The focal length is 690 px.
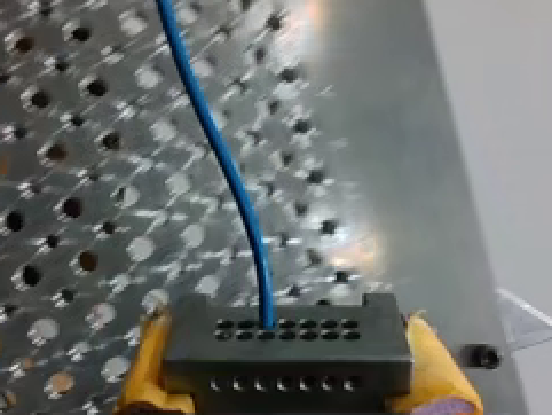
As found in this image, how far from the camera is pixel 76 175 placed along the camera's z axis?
24.5cm

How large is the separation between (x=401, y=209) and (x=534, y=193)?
0.222ft

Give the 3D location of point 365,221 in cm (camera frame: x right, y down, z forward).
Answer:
(3.4, 0.5, 26.6)

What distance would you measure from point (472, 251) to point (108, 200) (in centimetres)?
14.2

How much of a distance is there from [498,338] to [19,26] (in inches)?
8.41

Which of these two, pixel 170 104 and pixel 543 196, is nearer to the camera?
pixel 170 104

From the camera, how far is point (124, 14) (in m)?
0.252

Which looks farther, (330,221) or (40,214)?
(330,221)

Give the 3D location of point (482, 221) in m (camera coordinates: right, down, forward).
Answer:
(0.087, 0.006, 0.290)

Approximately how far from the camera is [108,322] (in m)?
0.244

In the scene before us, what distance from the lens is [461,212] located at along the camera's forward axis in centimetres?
27.4

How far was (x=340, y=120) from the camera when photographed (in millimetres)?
266

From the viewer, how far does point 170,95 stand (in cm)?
25.4

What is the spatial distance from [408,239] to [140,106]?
0.371 ft

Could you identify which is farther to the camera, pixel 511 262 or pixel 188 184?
pixel 511 262

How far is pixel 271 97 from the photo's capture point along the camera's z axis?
0.261 m

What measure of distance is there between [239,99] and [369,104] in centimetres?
5.1

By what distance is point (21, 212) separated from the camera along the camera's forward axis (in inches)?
9.48

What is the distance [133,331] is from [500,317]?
0.144 metres

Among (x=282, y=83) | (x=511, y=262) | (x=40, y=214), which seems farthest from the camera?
(x=511, y=262)

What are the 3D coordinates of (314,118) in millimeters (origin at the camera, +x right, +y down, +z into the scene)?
(15, -34, 264)

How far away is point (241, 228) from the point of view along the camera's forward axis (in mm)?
256

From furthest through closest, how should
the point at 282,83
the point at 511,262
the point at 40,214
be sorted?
the point at 511,262 → the point at 282,83 → the point at 40,214
